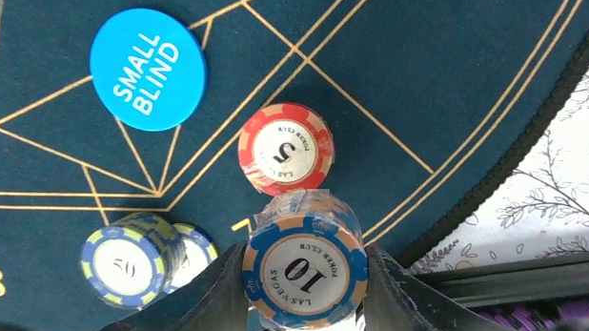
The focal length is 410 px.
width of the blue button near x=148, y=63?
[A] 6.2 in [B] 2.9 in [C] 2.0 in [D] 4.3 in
[C]
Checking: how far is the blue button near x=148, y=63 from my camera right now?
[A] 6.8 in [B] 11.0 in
[A]
